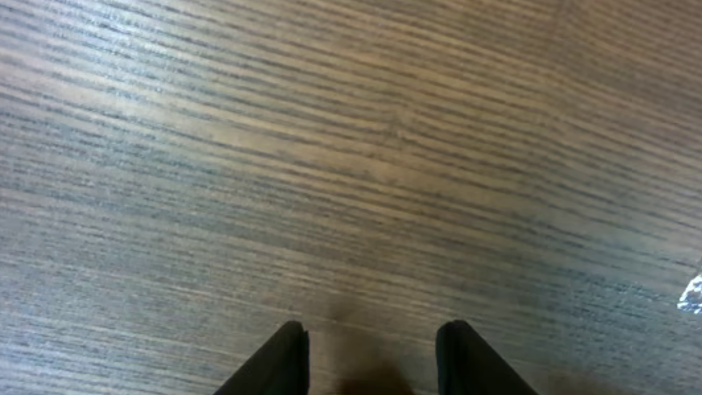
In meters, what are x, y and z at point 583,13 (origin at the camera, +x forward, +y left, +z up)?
(0.114, -0.065, 0.051)

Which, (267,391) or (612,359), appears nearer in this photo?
(267,391)

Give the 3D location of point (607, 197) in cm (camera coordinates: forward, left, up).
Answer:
(11.9, -7.4, 0.0)

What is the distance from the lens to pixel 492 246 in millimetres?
119

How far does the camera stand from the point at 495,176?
117mm

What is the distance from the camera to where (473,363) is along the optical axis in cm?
7.1

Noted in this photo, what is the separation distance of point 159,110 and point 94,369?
0.071m

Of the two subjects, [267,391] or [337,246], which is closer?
[267,391]

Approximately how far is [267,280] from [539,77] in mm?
93

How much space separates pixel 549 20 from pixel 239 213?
0.099m

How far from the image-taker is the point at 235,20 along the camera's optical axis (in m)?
0.111

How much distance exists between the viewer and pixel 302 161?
115 millimetres

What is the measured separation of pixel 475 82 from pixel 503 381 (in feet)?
0.257

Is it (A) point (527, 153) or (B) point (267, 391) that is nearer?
(B) point (267, 391)

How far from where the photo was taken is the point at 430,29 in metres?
0.113

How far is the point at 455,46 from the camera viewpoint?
11.3cm

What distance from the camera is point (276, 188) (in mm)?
116

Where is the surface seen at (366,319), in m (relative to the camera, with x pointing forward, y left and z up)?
(0.120, -0.004, -0.034)

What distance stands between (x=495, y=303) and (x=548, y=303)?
0.016 metres

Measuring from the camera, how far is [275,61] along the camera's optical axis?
11.2 centimetres
